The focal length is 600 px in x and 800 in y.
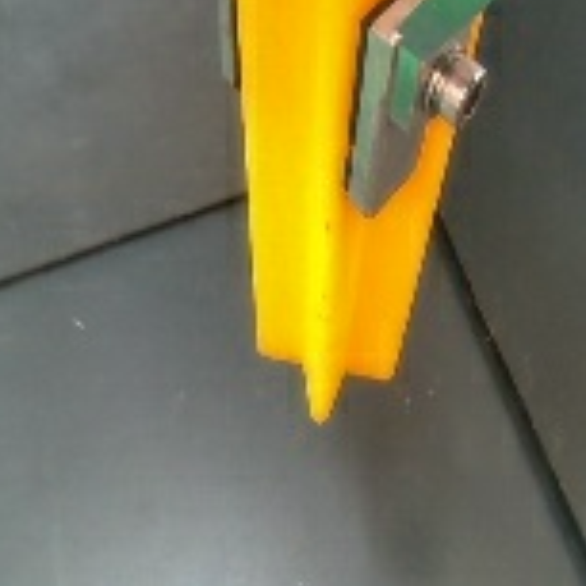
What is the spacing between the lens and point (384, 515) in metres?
0.31

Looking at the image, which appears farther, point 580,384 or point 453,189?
point 453,189

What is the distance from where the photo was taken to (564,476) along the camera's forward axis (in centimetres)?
30.2

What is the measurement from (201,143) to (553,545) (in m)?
0.26

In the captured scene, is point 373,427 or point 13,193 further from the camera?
point 13,193

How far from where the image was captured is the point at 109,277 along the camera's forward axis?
1.233 ft

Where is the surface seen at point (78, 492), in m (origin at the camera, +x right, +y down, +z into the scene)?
(-0.116, 0.080, 0.325)

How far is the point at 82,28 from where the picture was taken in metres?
0.35

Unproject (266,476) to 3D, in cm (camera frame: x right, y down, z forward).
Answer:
(-1.4, 7.3, 32.4)

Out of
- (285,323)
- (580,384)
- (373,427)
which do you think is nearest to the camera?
(285,323)

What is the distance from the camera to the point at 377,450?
12.86 inches

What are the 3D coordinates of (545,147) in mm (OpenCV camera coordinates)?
(137, -59, 324)

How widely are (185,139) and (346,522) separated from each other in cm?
19.6

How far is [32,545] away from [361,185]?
0.26 meters

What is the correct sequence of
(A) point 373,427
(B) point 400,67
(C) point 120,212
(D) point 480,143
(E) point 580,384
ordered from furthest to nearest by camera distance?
1. (C) point 120,212
2. (D) point 480,143
3. (A) point 373,427
4. (E) point 580,384
5. (B) point 400,67

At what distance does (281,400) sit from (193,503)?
6.3cm

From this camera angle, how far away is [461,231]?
35.6 centimetres

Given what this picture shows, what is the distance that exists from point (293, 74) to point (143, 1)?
0.792 ft

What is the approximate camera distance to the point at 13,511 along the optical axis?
323 millimetres

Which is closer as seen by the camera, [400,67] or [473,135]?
[400,67]

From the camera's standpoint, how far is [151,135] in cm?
36.9

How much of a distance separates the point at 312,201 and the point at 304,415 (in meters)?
0.18

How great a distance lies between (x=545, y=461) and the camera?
31.9cm
